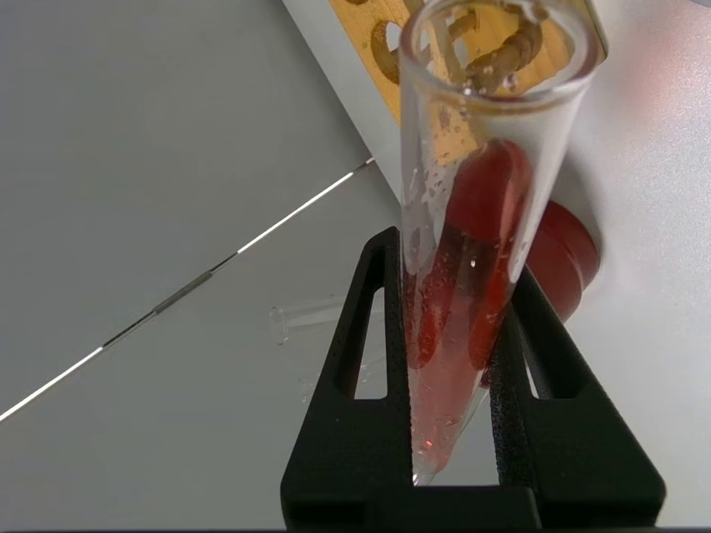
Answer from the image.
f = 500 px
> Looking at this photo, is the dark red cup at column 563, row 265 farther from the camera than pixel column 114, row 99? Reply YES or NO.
NO
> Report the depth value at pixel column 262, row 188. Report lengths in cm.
About 36.9 cm from the camera.
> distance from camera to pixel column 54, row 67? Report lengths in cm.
About 31.0 cm from the camera.
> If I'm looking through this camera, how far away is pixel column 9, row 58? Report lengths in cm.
It's about 30.1 cm away.
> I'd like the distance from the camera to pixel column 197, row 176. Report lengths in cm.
Around 34.9 cm.
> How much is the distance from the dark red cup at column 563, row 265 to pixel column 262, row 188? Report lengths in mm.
Around 219 mm.
